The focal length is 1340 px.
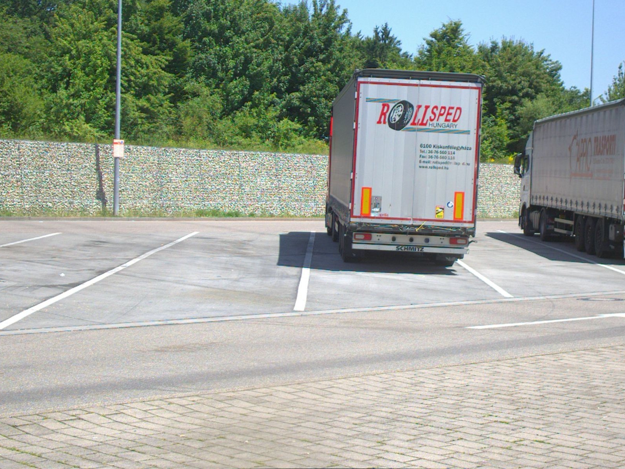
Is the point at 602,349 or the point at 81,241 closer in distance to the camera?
the point at 602,349

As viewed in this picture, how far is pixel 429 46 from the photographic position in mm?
71131

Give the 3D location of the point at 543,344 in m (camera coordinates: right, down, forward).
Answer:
(2.47, 1.17, 14.31)

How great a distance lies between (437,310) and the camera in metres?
19.5

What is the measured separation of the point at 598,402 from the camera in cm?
956

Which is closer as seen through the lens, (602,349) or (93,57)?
(602,349)

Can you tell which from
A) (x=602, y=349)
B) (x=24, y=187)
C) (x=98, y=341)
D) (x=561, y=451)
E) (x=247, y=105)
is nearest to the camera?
(x=561, y=451)

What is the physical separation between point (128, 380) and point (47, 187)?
36.4 metres

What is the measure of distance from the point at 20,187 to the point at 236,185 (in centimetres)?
973

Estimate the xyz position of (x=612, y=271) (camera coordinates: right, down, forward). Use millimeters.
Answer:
(6621, 813, 29473)

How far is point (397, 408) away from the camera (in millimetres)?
9184

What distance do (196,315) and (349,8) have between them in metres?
46.2

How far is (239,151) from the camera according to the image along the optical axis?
173 feet

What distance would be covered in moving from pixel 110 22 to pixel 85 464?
4732 centimetres

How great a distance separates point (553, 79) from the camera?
231 ft

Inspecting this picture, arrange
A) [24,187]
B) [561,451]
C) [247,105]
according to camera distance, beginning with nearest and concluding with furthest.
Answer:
[561,451] → [24,187] → [247,105]

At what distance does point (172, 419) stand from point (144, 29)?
47.8 metres

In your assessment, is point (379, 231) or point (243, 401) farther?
point (379, 231)

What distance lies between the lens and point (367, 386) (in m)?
9.95

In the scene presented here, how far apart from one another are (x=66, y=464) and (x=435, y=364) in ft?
19.6

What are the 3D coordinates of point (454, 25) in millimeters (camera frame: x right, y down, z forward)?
(7412, -10767, 69450)

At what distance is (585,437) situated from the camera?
27.3 feet

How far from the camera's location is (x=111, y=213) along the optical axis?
46.7 meters
